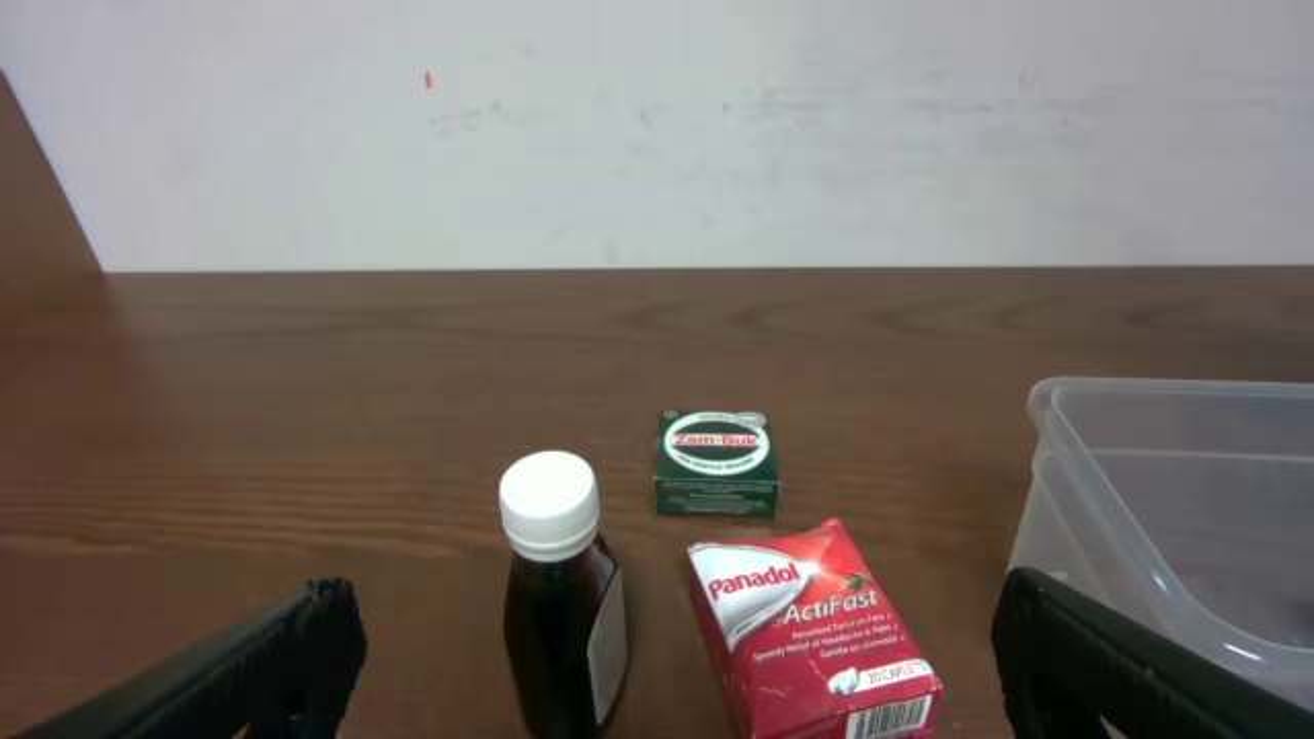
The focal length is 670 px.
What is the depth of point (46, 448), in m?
0.407
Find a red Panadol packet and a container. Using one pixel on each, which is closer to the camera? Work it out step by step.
Red Panadol packet: pixel (828, 676), depth ≈ 22.8 cm
Container: pixel (1171, 501), depth ≈ 27.7 cm
Comparison: 22.8 < 27.7
Closer: red Panadol packet
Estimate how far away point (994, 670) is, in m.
0.265
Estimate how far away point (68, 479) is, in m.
0.382
